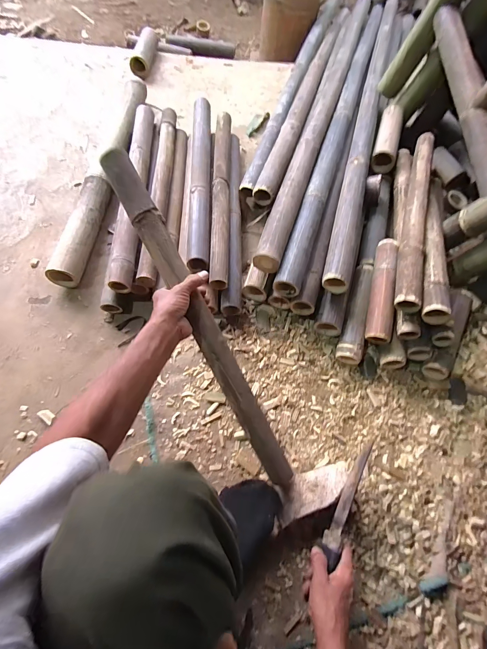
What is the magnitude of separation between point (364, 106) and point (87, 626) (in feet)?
4.354

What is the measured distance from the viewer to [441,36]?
842 mm

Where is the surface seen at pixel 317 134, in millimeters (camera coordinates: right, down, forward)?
(220, -561, 934)

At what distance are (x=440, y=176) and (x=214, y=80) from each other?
94.9 centimetres

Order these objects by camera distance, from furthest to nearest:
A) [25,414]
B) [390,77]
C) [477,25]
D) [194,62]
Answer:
[194,62] > [390,77] > [477,25] > [25,414]

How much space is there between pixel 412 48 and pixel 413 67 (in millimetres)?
52

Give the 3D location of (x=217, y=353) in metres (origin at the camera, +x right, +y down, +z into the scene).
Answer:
(-0.046, 0.054, 0.550)

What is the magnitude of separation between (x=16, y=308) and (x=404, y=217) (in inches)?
39.81

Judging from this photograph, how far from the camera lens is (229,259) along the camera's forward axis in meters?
0.798

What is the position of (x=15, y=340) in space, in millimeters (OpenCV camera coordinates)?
(-542, 41, 731)

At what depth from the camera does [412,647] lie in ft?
1.722

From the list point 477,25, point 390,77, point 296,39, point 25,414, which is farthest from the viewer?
point 296,39

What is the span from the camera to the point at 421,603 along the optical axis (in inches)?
21.58

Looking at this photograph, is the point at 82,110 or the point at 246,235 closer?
the point at 246,235

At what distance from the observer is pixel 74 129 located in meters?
1.079

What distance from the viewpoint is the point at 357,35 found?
128.8cm

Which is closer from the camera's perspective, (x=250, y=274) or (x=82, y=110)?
(x=250, y=274)

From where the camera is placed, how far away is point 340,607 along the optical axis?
0.445 m

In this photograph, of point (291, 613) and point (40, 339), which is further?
point (40, 339)

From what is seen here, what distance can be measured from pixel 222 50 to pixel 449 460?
2.219 m

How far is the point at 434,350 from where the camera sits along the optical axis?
0.708 m

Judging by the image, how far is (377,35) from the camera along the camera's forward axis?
1283 millimetres

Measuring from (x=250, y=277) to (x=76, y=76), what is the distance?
1131mm
